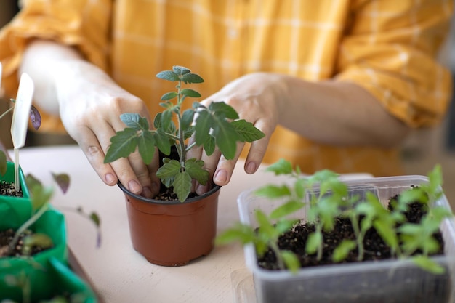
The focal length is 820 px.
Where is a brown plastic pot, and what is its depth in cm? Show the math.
Position in the image: (172, 227)
Endpoints: (129, 227), (216, 227)
Size in the image = 216 - 129 = 87 px
True size ≈ 8.3 cm
Distance = focal length * true size / size in the image = 820 * 8.3 / 87 = 78.2 cm
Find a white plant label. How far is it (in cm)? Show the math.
Position in the image: (21, 118)
Endpoints: (17, 188), (25, 73)
Size in the image = sqrt((25 - 17)^2 + (188 - 73)^2) = 115 px
True size ≈ 10.1 cm
Distance = focal length * true size / size in the image = 820 * 10.1 / 115 = 72.0 cm
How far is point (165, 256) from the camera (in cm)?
79.8
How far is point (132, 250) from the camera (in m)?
0.829
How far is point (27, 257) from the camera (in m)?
0.651
